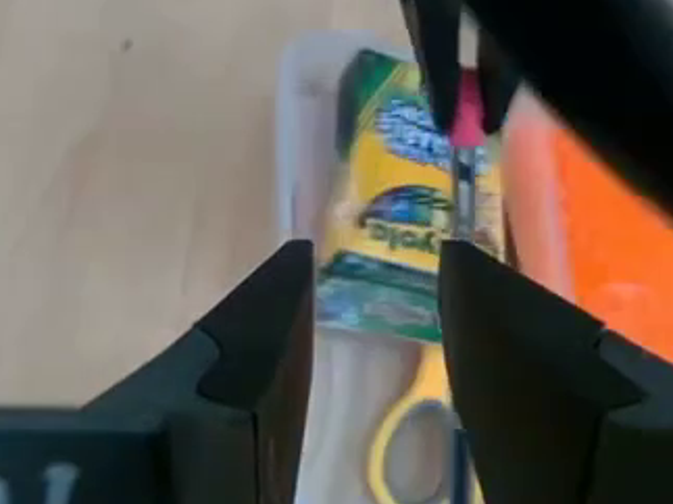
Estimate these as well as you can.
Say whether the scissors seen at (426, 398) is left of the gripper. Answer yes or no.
no
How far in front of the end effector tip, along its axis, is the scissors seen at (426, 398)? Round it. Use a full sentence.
Counting only the direction the gripper points, the scissors seen at (426, 398) is ahead of the jaw tips by 13 cm.
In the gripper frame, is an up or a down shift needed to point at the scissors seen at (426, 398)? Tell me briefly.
The gripper should go down.
